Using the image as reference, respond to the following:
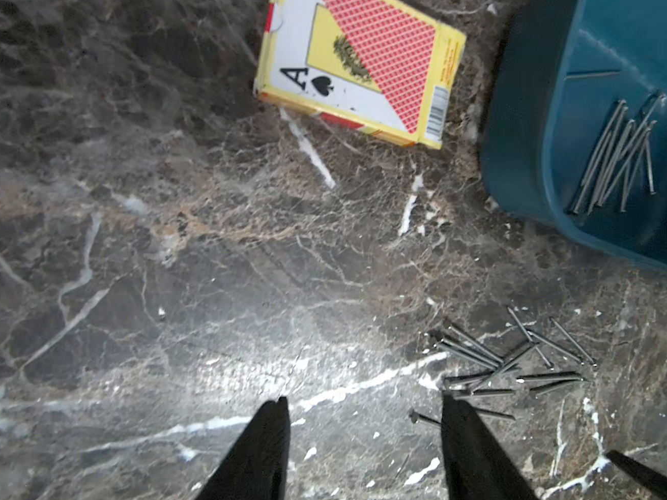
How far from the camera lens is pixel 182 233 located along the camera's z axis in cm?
18.0

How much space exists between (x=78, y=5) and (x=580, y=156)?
1.065 feet

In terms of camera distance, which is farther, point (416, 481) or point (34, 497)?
point (416, 481)

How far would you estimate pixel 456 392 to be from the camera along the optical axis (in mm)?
257

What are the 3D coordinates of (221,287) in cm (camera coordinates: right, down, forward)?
(-5.9, 1.8, 19.1)

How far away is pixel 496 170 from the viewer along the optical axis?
20.3 cm

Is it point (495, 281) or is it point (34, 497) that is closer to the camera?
point (34, 497)

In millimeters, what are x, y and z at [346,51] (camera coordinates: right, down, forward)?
(7, -95, 168)

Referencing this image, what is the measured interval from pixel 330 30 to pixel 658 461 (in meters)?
0.533

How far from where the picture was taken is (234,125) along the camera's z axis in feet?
0.581

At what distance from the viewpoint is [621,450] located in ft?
1.124

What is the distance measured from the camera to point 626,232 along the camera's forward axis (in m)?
0.283

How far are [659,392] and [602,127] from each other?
0.288 metres

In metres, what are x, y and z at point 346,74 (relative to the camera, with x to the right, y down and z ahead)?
(0.007, -0.085, 0.170)

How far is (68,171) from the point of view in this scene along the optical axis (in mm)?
162

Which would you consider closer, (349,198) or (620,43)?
(349,198)

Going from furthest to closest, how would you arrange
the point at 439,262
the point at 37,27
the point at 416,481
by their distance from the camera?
1. the point at 416,481
2. the point at 439,262
3. the point at 37,27

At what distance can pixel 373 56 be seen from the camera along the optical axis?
0.173 m

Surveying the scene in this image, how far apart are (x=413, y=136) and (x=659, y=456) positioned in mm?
463

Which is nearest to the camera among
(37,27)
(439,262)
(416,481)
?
(37,27)

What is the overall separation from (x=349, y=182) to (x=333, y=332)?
0.087 metres

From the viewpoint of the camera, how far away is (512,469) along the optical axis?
2.67 inches

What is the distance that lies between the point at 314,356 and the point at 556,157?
0.735 feet
